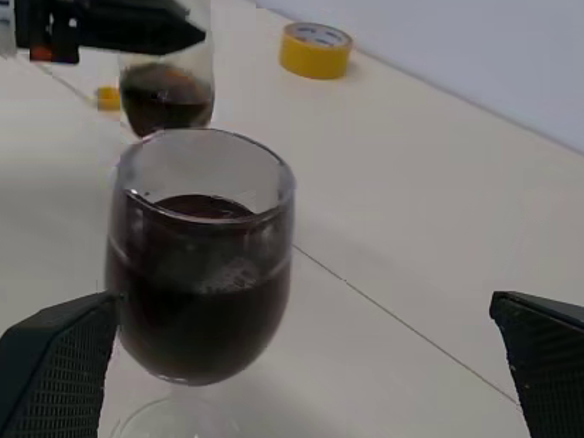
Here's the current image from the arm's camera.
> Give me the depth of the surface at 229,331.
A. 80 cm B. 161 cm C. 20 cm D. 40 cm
C. 20 cm
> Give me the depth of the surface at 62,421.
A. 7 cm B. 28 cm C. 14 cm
A. 7 cm
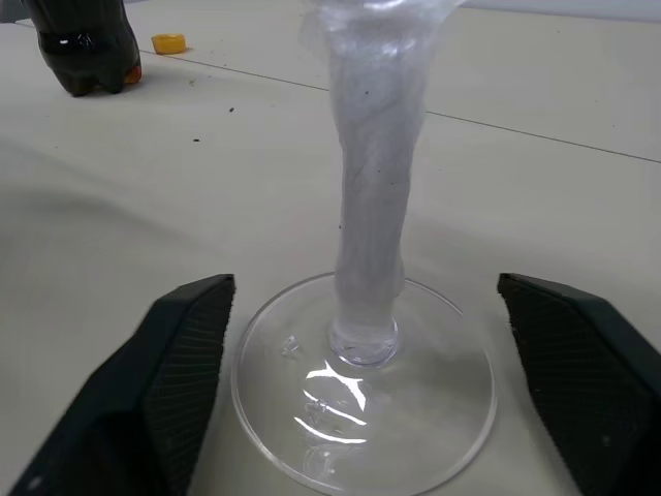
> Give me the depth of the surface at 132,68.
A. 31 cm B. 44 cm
A. 31 cm
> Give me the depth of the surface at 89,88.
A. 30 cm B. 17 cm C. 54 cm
A. 30 cm
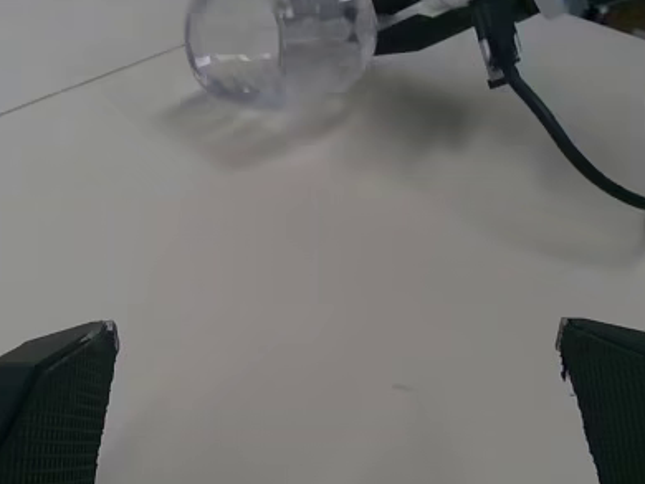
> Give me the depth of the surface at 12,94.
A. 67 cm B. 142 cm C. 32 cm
C. 32 cm
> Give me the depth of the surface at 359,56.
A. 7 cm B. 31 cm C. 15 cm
B. 31 cm
